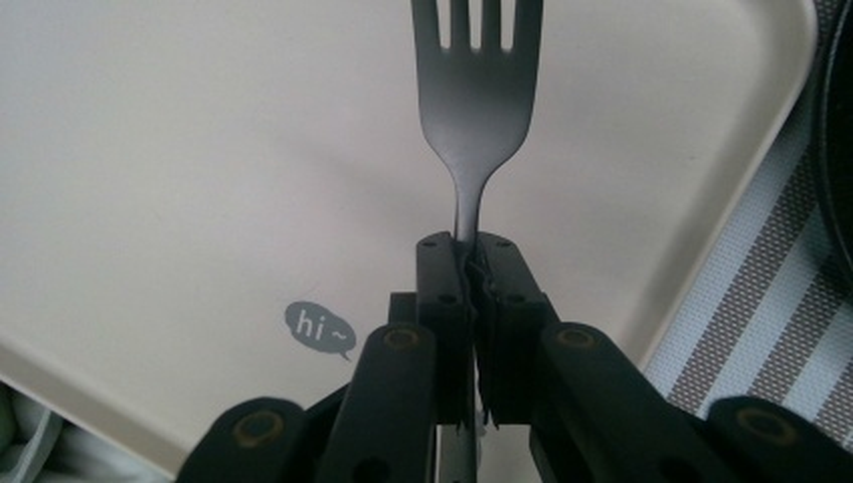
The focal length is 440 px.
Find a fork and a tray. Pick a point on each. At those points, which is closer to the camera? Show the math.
Fork: at (475, 81), depth ≈ 8.9 cm
Tray: at (226, 192), depth ≈ 18.5 cm
Compare the depths: 8.9 < 18.5
Closer to the camera: fork
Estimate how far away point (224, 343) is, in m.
0.190
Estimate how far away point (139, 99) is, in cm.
19.0
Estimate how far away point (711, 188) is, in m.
0.151
